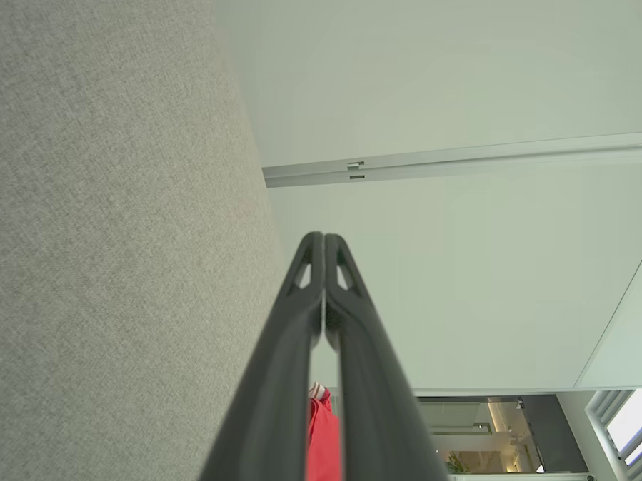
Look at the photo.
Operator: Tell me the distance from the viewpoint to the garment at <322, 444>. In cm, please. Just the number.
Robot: 55.3
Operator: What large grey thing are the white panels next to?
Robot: a grey fabric-like surface
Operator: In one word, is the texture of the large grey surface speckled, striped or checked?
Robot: speckled
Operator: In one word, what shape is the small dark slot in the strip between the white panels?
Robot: rectangular
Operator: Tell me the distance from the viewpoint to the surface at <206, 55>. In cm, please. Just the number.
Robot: 28.0
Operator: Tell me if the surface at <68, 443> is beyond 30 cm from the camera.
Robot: no
